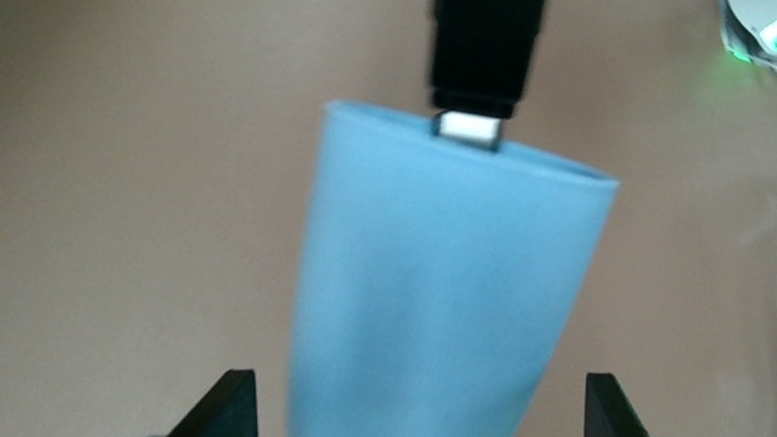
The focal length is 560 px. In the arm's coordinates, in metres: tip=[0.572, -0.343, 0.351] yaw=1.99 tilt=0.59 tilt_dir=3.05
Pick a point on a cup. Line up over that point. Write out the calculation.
Cup: at (425, 295)
Spot straight below the gripper: (401, 387)
Gap right in the image ≈ 0.003 m
Gap up in the image ≈ 0.027 m
Image right, in the arm's axes = (cos(yaw), sin(yaw)) = (cos(1.99), sin(1.99)) = (-0.407, 0.913)
Image up, in the arm's axes = (-sin(yaw), cos(yaw)) = (-0.913, -0.407)
Move = gap right × image right + gap up × image up = 0.003 × (-0.407, 0.913) + 0.027 × (-0.913, -0.407) = (-0.026, -0.008) m
Goal = tip + move = (0.572, -0.343) + (-0.026, -0.008) = (0.546, -0.351) m
Distance to move = √((-0.026)² + (-0.008)²) = 0.027 m
Lined up already (within 0.02 m)? 0.027 ≥ 0.02, so no
